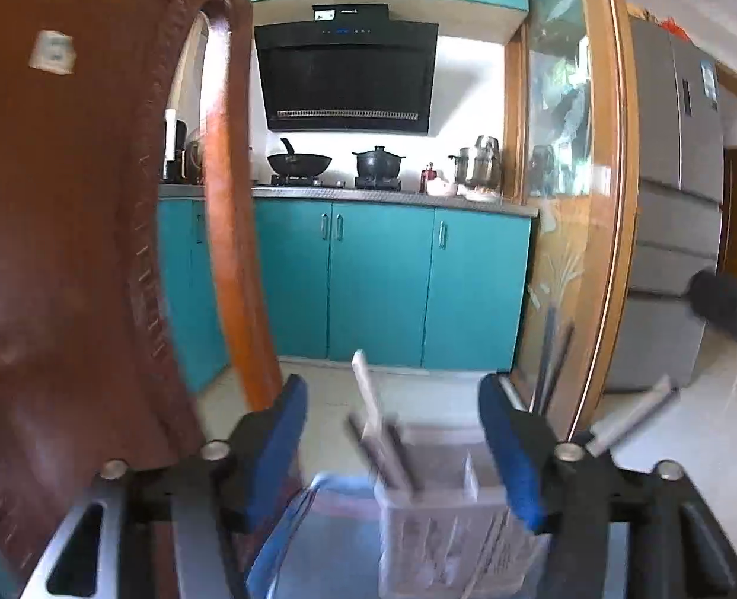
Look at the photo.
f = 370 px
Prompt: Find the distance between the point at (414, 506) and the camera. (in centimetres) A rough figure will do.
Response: About 20 centimetres.

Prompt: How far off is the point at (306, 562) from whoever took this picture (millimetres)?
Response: About 272 millimetres.

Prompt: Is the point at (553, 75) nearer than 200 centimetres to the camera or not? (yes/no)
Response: Yes.

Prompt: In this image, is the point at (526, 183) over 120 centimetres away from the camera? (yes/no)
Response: Yes.

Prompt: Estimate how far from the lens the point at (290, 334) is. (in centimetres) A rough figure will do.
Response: About 162 centimetres.

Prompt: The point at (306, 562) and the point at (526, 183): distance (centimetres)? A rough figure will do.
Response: About 172 centimetres.

